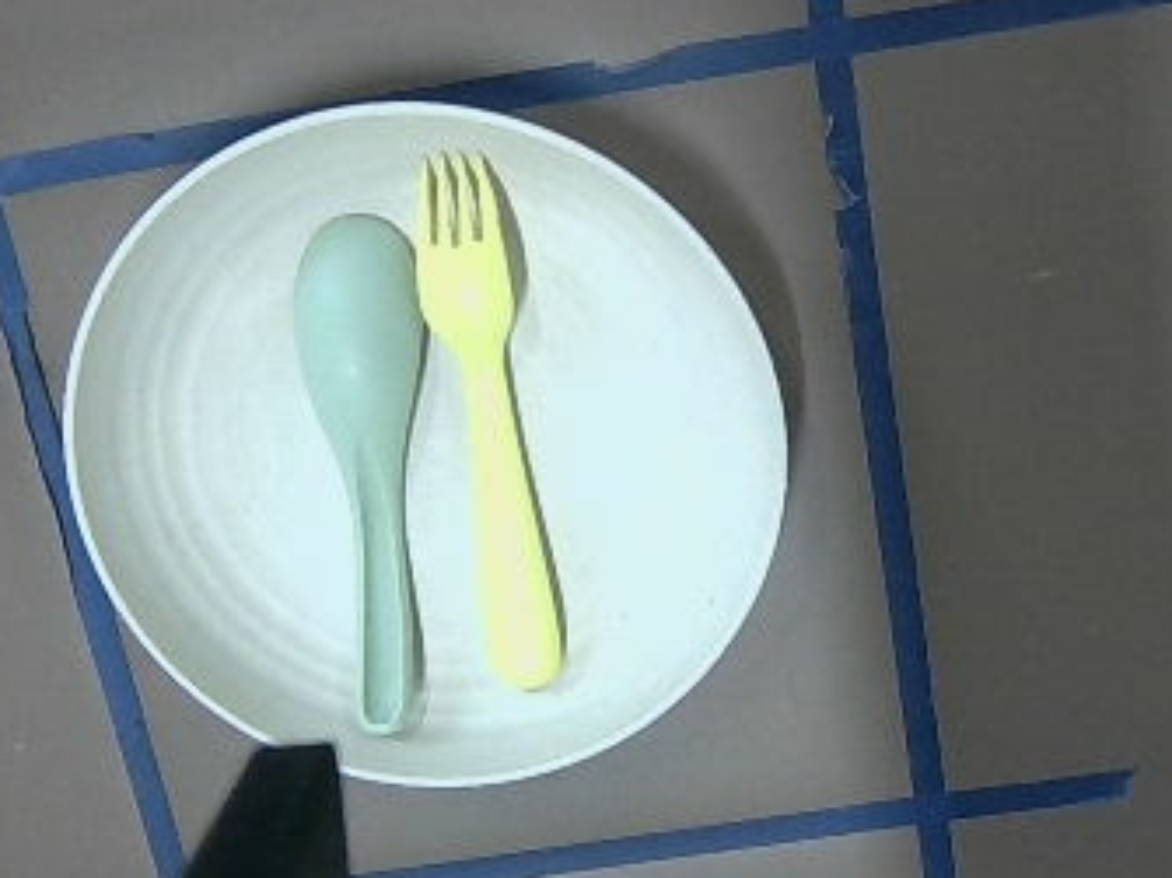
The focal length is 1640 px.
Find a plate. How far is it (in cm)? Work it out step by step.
Location: (208, 491)
Opposite edges: (86, 317), (765, 569)
Size in pixels = sqrt((765 - 86)^2 + (569 - 317)^2) = 724 px
Physical size: about 19.8 cm
Distance from the camera = focal length * physical size / size in pixels = 1640 * 19.8 / 724 = 44.9 cm
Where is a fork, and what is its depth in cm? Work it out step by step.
Location: (463, 274)
Opposite edges: (444, 154), (533, 689)
Size in pixels = sqrt((533 - 444)^2 + (689 - 154)^2) = 542 px
Physical size: about 15.8 cm
Distance from the camera = focal length * physical size / size in pixels = 1640 * 15.8 / 542 = 47.8 cm
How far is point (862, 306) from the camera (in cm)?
46.4
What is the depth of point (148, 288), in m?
0.447
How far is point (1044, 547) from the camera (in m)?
0.484
